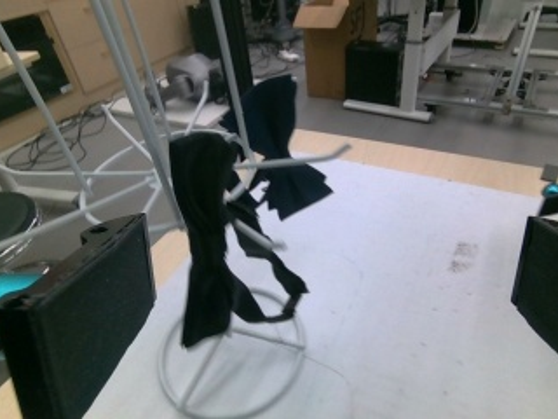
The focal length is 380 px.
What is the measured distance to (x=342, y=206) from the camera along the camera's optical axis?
50.2 cm

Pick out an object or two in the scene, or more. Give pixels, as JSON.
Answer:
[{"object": "dark cloth", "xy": [210, 240]}]

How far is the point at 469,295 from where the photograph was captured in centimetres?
37.1

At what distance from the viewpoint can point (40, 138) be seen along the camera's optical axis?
2.36m

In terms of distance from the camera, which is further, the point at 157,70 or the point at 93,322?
the point at 157,70

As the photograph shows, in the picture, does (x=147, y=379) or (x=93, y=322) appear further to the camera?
(x=147, y=379)

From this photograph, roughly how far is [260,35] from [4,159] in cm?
223.0

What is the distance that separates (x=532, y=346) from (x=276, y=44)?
333.1cm

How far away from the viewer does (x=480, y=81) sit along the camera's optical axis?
223.5 cm

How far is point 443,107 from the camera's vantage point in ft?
6.89

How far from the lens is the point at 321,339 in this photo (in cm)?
35.5

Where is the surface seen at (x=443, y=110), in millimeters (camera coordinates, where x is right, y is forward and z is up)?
(918, 2065, 549)

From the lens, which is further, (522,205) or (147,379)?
(522,205)

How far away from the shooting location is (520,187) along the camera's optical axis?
1.701 ft

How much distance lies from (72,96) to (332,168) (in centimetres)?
251.1

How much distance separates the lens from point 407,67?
6.011 ft

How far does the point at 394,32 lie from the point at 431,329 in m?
3.02

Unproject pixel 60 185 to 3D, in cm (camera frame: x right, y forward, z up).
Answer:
(-106.7, 188.8, 11.5)
